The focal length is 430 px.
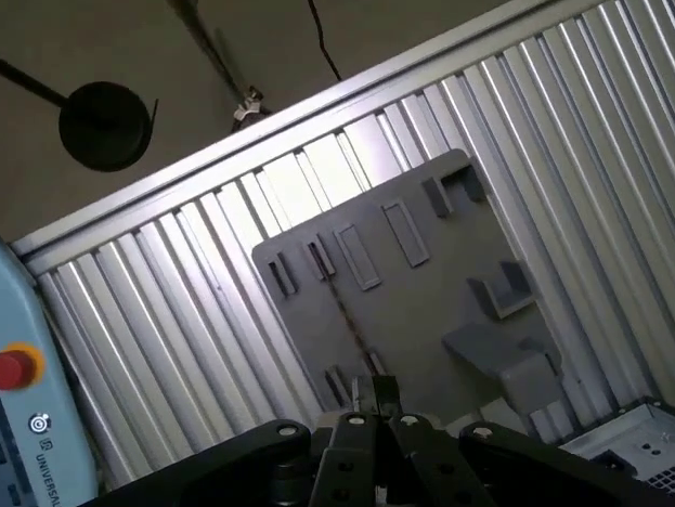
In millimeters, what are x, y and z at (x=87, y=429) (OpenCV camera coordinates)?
(-221, 156, 373)

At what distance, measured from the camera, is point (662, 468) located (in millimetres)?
324

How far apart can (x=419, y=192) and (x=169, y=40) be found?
107.3 cm

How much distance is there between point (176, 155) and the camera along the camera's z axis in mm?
1152

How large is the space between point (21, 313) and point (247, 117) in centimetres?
69.5

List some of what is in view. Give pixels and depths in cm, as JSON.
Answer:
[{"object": "tray", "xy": [424, 309], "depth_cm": 37.2}, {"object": "teach pendant", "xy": [13, 384], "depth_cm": 31.8}]

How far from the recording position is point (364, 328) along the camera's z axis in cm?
37.0

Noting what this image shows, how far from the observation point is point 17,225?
1.154 m

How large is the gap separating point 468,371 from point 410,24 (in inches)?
42.69

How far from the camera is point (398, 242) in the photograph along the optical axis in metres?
0.368

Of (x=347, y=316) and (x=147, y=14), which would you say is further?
(x=147, y=14)

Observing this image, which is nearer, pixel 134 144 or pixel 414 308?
pixel 414 308

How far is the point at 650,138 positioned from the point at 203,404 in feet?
1.530

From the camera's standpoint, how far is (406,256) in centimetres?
36.3

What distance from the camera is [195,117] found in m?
1.151

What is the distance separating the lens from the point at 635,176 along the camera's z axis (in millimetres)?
383

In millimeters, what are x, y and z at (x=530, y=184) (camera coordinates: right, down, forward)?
(172, -61, 381)

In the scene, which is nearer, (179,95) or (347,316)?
(347,316)
